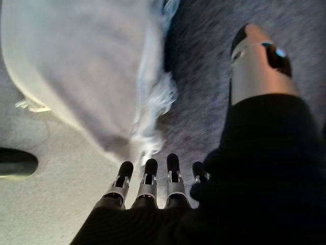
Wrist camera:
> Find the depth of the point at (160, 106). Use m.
About 0.197 m from the camera.
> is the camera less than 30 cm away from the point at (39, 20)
Yes
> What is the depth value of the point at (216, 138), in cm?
17.9 cm or so.
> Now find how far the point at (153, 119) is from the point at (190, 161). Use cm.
That's roughly 6.8 cm.
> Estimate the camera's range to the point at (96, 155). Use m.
Roughly 0.479 m.
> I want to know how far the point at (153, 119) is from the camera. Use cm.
I'd estimate 18.3 cm.
